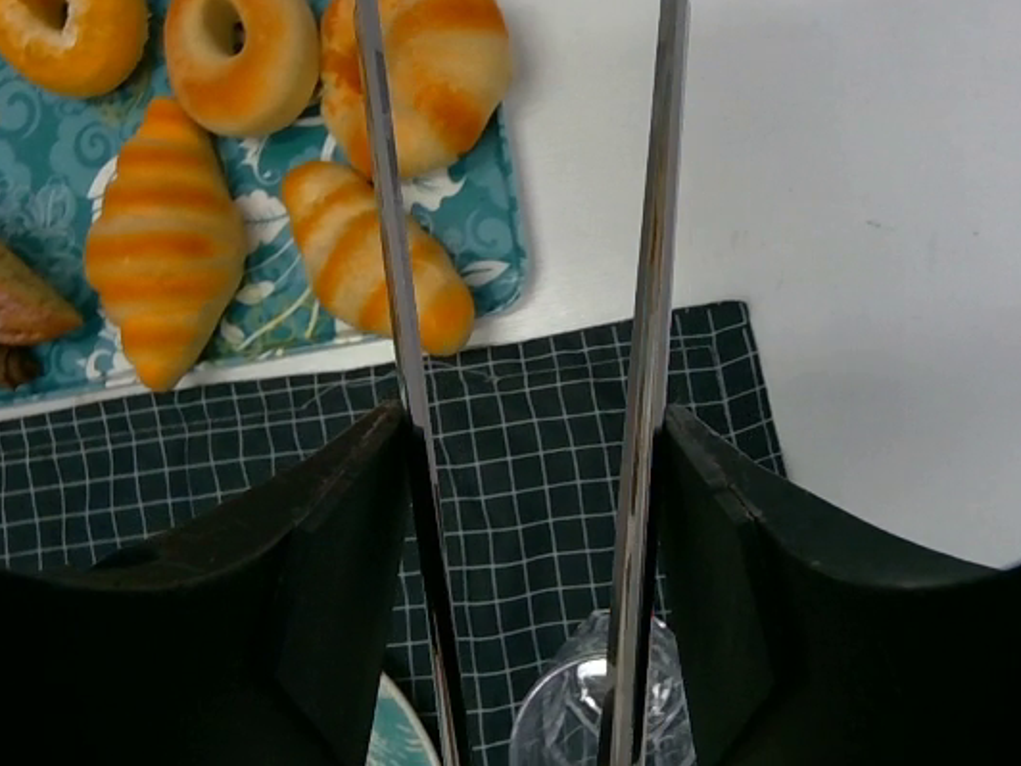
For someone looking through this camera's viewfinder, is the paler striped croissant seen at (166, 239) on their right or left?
left
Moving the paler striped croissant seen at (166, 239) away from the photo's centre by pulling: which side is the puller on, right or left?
left
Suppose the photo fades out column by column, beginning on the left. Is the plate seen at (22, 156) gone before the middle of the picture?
yes
